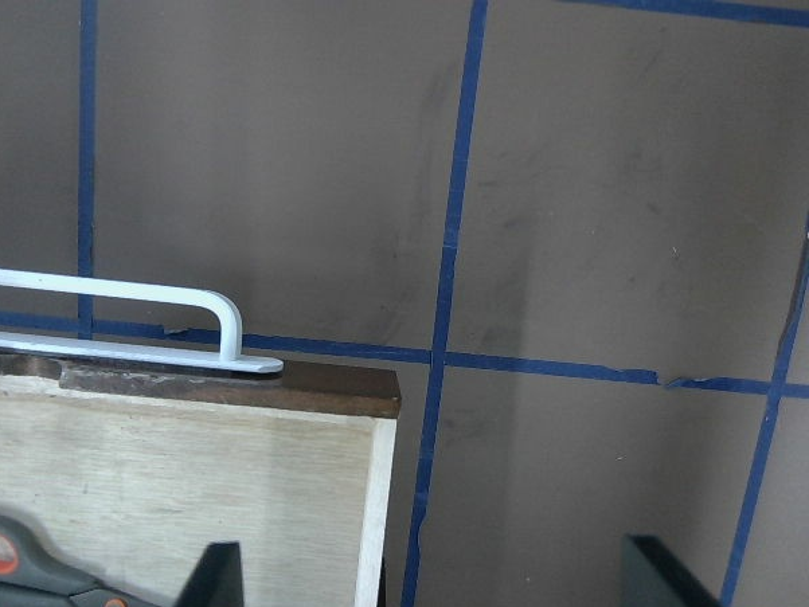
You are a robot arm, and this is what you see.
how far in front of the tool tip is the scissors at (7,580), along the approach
154 mm.
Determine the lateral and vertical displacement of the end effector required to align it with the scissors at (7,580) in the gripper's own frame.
207 mm left, then 90 mm down.
